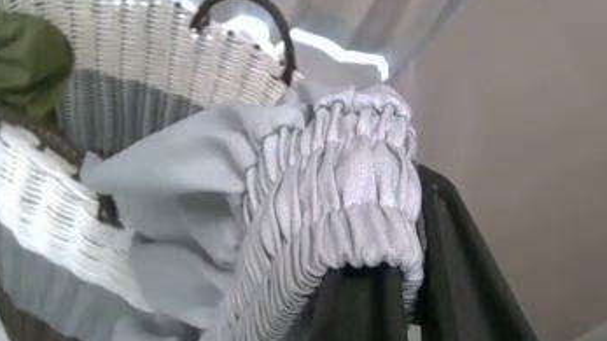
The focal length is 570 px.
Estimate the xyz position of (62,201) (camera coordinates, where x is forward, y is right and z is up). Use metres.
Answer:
(0.541, -0.224, -0.030)

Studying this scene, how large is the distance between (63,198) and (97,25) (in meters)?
0.32

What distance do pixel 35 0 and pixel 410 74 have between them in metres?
0.91

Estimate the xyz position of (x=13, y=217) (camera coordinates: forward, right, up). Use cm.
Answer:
(59.5, -29.5, -4.9)

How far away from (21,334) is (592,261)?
872 millimetres

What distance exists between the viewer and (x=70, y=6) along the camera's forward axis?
29.65 inches

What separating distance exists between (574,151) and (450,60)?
0.42 metres

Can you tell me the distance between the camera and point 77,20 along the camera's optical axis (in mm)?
766

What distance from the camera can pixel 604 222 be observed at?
2.919 ft

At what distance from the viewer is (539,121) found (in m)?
1.04

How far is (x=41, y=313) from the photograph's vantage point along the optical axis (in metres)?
0.70

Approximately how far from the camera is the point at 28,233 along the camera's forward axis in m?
0.60

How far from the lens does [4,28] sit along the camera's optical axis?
1.690ft

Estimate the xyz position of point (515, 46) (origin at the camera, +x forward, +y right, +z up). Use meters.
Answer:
(1.127, 0.432, 0.253)

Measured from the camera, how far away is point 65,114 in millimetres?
856

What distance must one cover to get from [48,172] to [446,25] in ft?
3.42

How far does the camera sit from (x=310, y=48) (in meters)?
1.69
